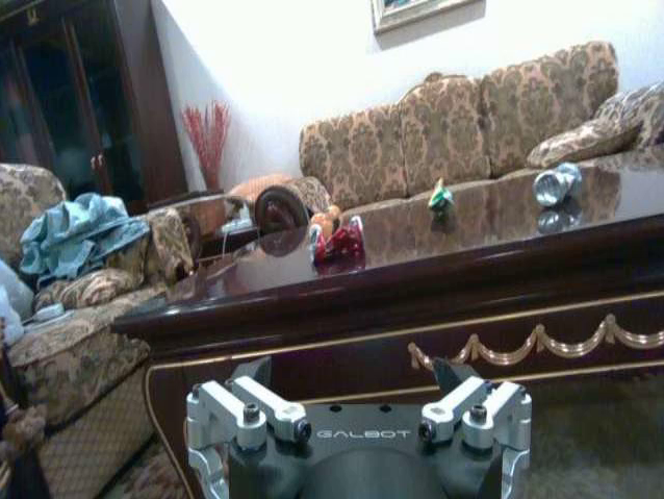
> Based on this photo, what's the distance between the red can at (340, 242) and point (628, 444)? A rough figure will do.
79 cm
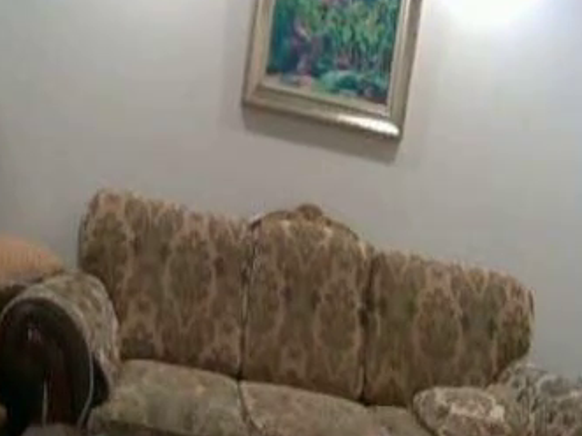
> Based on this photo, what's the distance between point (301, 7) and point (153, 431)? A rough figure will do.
169 cm
